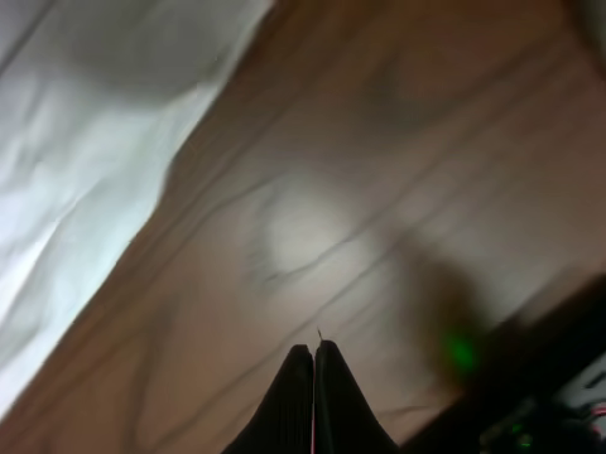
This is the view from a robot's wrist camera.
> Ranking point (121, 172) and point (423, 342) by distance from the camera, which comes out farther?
Probably point (423, 342).
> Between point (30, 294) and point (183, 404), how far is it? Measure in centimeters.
About 10.1 cm, straight-line.
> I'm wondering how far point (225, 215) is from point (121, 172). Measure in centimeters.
Straight line: 4.7 cm.
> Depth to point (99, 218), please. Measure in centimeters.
17.7 cm from the camera.
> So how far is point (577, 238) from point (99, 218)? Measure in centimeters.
About 24.4 cm, straight-line.
